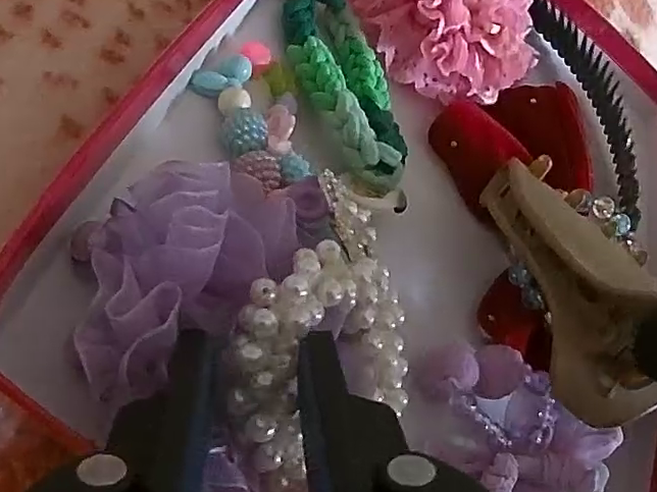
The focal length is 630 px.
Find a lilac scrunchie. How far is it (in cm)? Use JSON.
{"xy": [179, 253], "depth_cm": 12.3}
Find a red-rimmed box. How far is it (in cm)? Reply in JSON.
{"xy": [31, 299], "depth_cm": 13.2}
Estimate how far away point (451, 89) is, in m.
0.215
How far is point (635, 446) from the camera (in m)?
0.176
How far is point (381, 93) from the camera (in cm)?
20.3
